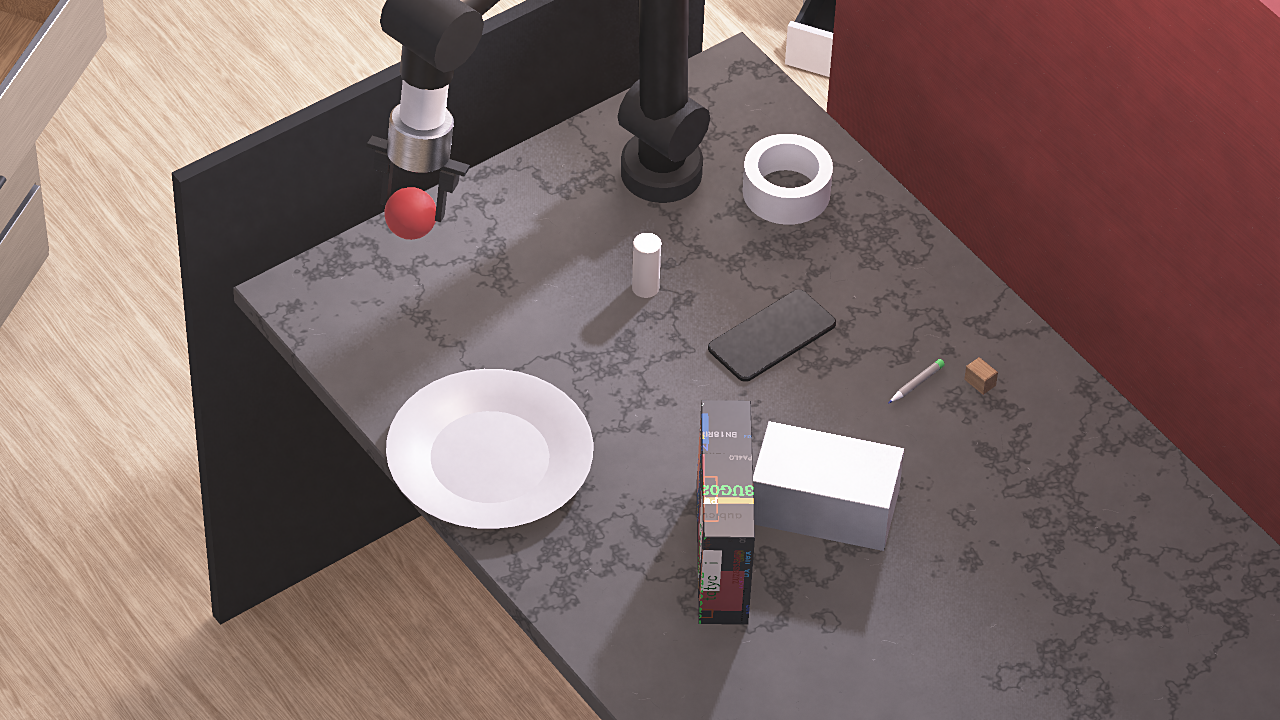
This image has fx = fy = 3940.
direct distance the box at pixel [725, 512]–the spot at [1183, 228] ... 0.75 meters
direct distance the spot at [751, 528]–the pen at pixel [918, 380] ... 0.43 meters
direct distance the plate at pixel [489, 448]–the cylinder at pixel [646, 265] ... 0.31 meters
direct distance the spot at [415, 98]–the spot at [81, 686] ... 1.31 meters
